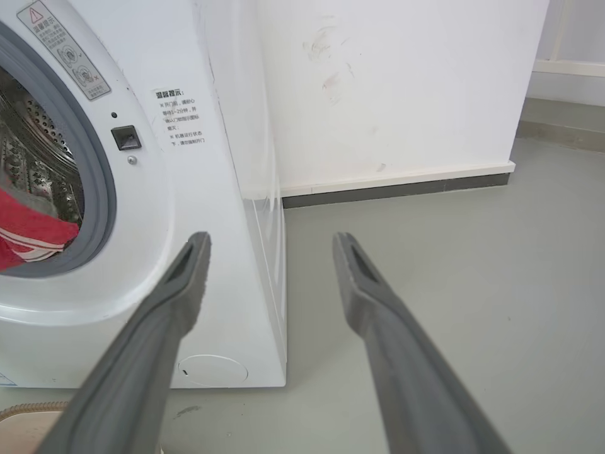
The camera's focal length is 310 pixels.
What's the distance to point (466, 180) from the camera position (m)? 0.976 m
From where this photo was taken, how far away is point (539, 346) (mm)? 594 mm
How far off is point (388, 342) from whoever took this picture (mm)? 77 mm
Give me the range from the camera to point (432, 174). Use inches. 37.5 in
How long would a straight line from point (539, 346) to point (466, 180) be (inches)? 20.6 in
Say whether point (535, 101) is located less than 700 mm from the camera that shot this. no
